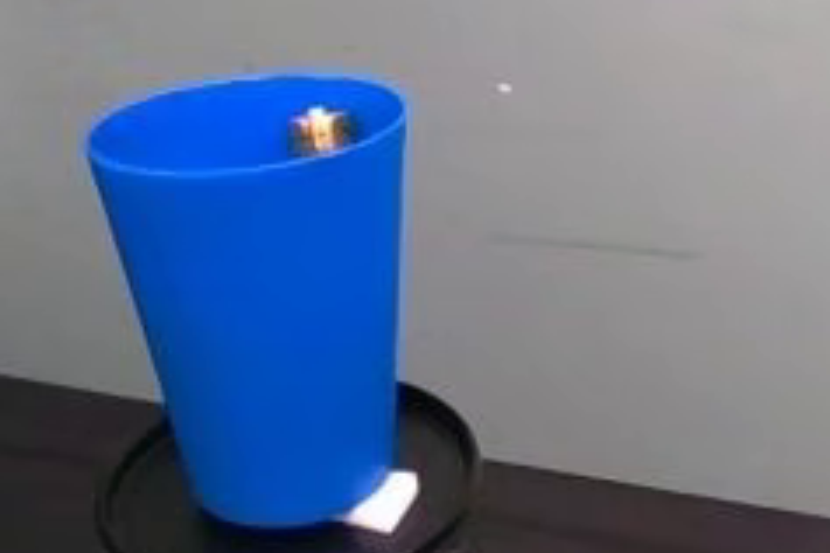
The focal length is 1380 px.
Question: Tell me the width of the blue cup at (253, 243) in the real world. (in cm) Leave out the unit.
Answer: 5.1

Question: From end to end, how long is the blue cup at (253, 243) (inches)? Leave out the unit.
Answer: 3.7

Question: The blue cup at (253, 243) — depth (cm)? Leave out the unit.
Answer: 24.8

